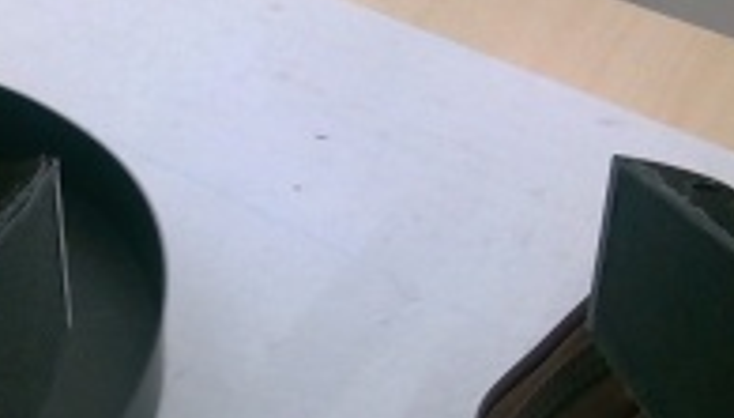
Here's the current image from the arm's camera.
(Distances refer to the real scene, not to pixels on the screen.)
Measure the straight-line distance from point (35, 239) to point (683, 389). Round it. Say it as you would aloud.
Seven centimetres
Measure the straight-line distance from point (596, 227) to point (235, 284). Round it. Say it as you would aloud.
Eleven centimetres
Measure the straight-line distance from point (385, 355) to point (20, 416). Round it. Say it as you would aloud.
Thirteen centimetres
